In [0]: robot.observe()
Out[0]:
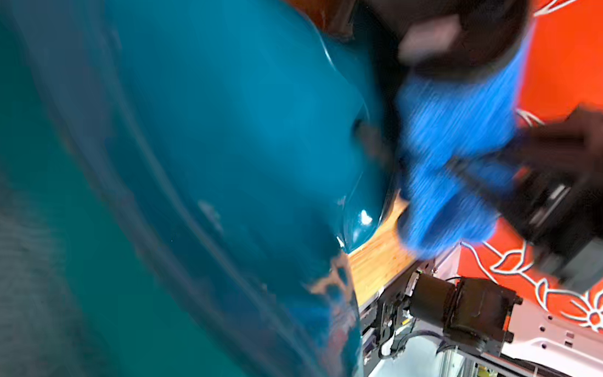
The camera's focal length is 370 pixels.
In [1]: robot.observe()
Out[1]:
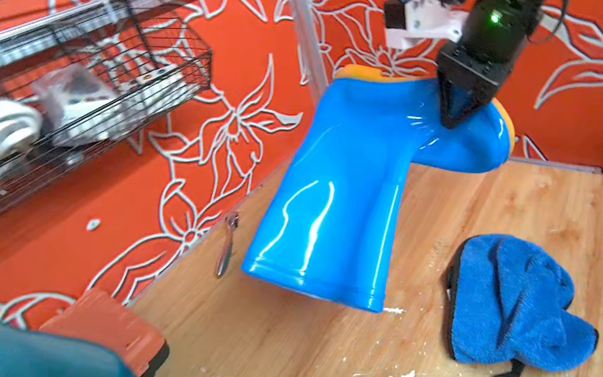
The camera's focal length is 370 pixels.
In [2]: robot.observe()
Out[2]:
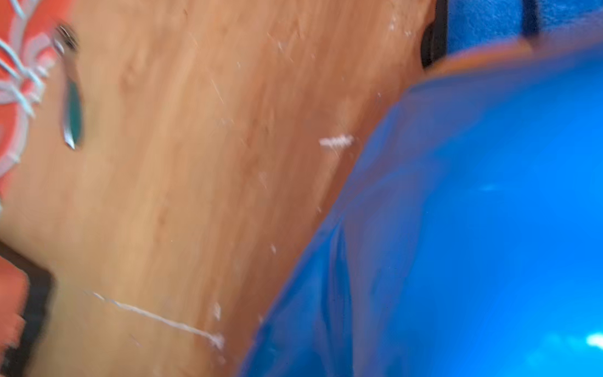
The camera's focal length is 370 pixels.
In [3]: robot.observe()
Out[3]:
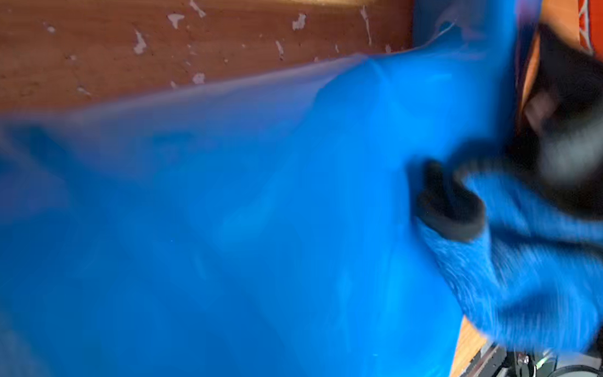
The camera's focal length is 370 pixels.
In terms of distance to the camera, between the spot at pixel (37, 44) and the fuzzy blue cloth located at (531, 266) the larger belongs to the fuzzy blue cloth located at (531, 266).
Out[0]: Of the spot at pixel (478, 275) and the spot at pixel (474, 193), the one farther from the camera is the spot at pixel (478, 275).
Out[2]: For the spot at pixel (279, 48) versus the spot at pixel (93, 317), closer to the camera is the spot at pixel (279, 48).
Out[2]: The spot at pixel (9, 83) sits 50.6 cm from the camera.
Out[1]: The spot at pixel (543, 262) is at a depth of 42.9 cm.
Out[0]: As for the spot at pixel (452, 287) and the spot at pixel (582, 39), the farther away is the spot at pixel (582, 39).
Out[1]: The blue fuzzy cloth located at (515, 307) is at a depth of 39.5 cm.
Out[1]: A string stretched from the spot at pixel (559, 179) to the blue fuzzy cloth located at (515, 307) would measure 30.7 cm.
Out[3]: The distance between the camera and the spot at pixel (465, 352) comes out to 30.4 cm.
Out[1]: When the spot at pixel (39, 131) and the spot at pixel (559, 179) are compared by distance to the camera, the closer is the spot at pixel (39, 131).
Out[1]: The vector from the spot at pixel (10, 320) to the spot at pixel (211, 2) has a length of 56.9 cm.
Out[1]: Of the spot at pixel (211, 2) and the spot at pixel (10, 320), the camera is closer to the spot at pixel (10, 320).
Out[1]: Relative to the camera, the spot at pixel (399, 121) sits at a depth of 40.6 cm.
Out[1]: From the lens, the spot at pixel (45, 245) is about 59.9 cm away.
